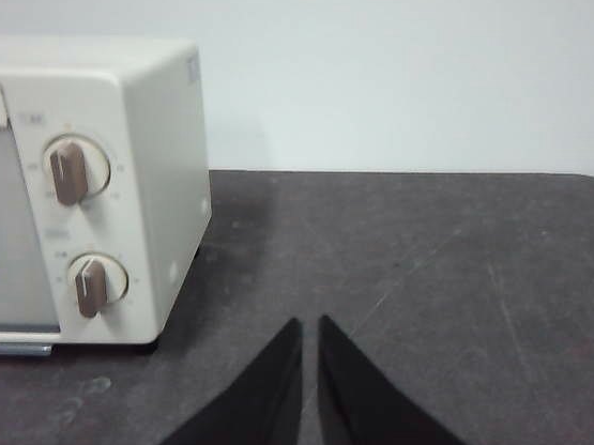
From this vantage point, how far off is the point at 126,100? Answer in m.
0.262m
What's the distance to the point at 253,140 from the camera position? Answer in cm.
71.8cm
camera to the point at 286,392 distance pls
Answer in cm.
8.9cm
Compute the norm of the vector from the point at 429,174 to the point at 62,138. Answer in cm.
57.3cm
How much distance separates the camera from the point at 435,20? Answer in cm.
64.2cm
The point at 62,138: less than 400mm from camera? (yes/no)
yes
